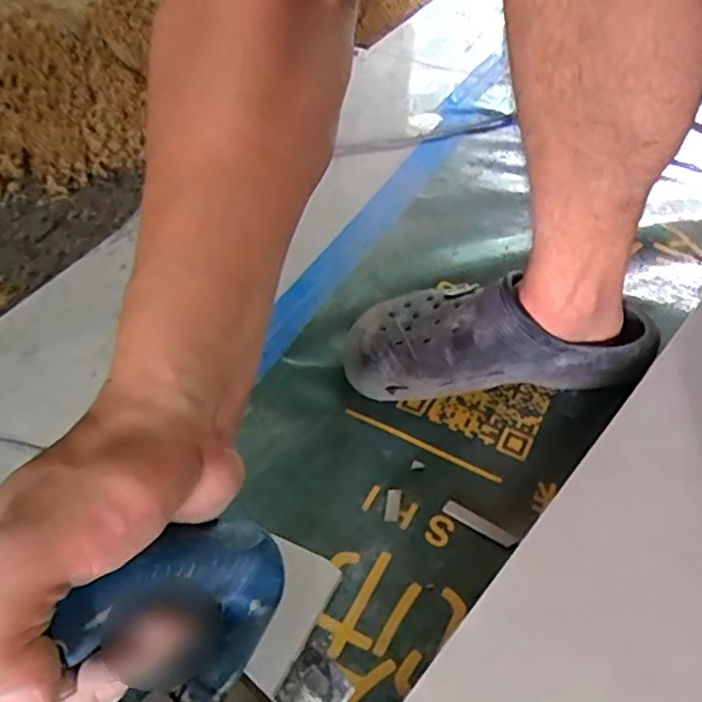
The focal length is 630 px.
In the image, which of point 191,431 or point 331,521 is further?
point 331,521

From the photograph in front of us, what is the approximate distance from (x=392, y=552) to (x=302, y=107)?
0.975 feet

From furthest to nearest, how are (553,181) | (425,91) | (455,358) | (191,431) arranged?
1. (425,91)
2. (455,358)
3. (553,181)
4. (191,431)

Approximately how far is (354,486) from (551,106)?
292 mm

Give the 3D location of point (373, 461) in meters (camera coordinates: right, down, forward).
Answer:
(0.018, 0.087, 0.488)

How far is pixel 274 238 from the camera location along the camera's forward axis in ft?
0.91

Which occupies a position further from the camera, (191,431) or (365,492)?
(365,492)

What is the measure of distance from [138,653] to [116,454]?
0.08 metres

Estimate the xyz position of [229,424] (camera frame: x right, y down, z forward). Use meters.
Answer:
(-0.050, 0.031, 0.261)

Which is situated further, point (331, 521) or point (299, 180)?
point (331, 521)

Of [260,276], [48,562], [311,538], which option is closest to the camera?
[48,562]

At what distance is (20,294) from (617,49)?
2.150 feet

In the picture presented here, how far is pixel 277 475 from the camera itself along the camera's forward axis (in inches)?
18.78

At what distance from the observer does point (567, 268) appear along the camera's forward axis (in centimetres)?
44.2

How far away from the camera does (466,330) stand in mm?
496

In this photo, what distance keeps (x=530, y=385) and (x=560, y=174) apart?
204mm

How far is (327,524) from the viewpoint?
17.83 inches

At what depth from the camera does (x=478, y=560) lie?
1.409 ft

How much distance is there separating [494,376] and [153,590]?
0.35m

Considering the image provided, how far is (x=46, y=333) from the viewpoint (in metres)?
0.58

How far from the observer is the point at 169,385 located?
0.781ft

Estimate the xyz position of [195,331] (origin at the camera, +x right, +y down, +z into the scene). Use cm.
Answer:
(-6.1, -0.7, 25.2)

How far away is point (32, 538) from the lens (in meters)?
0.20
